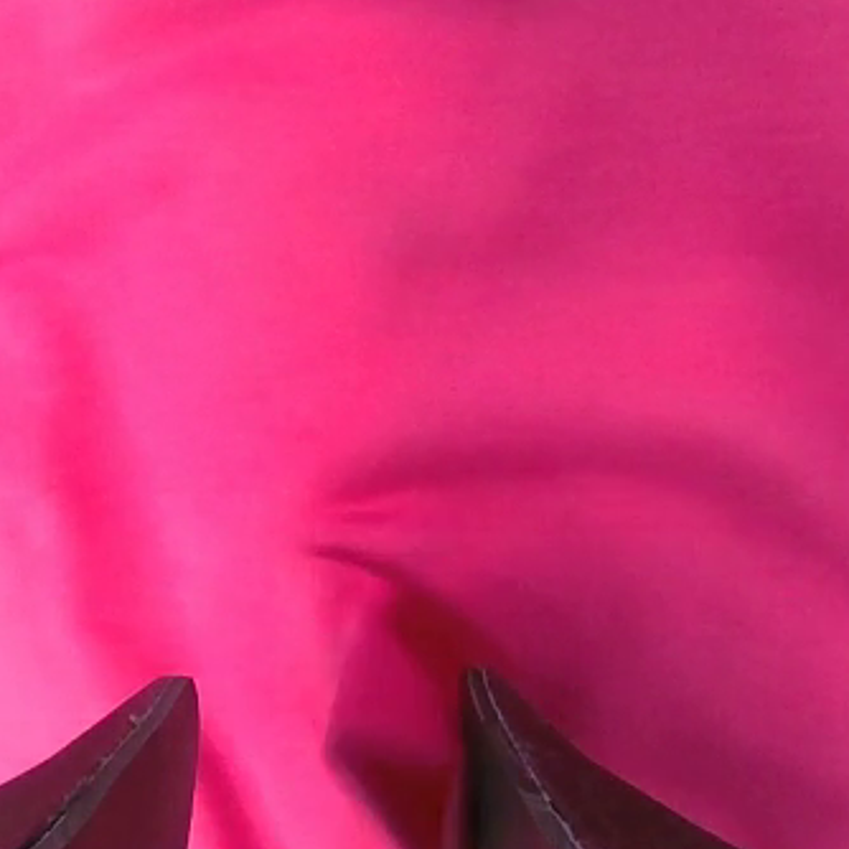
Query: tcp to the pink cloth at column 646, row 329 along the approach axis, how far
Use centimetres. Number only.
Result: 2.0
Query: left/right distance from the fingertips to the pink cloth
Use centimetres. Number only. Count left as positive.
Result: -4.1
